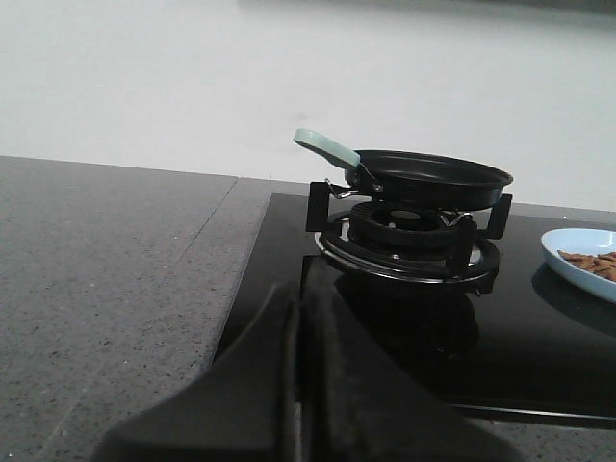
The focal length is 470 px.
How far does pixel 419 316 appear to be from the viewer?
1.140 feet

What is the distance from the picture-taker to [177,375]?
26.5 centimetres

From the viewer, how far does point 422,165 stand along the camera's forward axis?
53.4 centimetres

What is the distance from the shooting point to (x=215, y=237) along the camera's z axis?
1.577 feet

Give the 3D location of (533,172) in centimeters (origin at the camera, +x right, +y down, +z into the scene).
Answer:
(35.1, -5.8, 74.2)

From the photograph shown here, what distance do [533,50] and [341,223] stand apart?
1.428 feet

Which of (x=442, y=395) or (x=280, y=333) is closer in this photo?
(x=280, y=333)

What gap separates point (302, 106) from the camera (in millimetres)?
713

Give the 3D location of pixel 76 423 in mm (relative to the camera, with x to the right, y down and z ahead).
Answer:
(-110, 101, 225)

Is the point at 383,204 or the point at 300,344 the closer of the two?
the point at 300,344

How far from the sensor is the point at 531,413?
10.14 inches

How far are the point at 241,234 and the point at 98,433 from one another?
0.946 feet

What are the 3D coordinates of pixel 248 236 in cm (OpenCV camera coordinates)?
(-6.3, 2.8, 49.2)

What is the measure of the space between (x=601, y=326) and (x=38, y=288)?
1.377ft

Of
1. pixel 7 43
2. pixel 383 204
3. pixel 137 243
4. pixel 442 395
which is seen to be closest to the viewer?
pixel 442 395

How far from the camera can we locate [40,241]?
1.425ft

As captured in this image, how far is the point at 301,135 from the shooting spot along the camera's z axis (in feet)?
1.205

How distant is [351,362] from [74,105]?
0.747 metres

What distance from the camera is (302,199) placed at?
25.03 inches

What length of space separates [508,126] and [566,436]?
1.833 feet

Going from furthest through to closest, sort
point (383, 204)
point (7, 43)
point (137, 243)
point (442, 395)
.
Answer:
point (7, 43), point (383, 204), point (137, 243), point (442, 395)

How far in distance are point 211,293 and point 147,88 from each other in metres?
0.449

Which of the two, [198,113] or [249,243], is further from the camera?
[198,113]
